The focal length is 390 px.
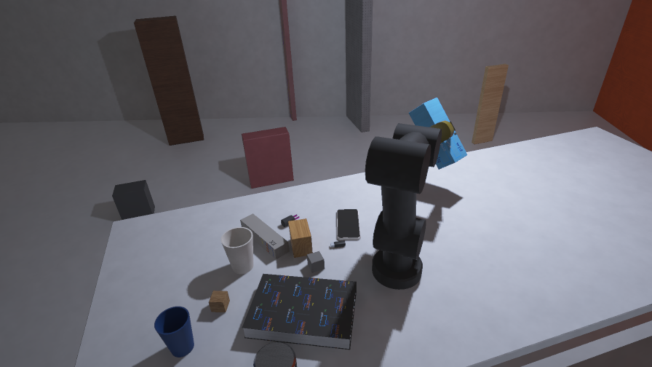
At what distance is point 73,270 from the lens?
210.2 cm

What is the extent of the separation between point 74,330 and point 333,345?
1548 millimetres

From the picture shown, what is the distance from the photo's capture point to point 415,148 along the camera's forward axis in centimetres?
71.1

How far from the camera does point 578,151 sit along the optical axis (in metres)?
1.488

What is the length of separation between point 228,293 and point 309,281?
19.7cm

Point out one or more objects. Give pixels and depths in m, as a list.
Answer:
- book [302, 311]: 0.862 m
- cup [239, 253]: 0.965 m
- cube [316, 261]: 0.993 m

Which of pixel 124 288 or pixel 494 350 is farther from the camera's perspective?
pixel 124 288

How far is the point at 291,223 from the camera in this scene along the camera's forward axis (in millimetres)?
1079

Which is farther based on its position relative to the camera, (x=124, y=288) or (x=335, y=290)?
(x=124, y=288)

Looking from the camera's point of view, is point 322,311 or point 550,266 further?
point 550,266

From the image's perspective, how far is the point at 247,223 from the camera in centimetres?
113.5

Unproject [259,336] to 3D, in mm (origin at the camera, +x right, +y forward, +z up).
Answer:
(-146, 843, -335)

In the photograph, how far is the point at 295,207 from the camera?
1.253 m

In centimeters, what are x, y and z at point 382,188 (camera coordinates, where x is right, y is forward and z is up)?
(11.6, 79.2, -1.0)

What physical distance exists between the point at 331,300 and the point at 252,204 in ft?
1.679

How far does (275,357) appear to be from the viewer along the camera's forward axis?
770mm

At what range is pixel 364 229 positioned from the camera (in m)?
1.150

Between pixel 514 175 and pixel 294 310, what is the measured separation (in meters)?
0.943
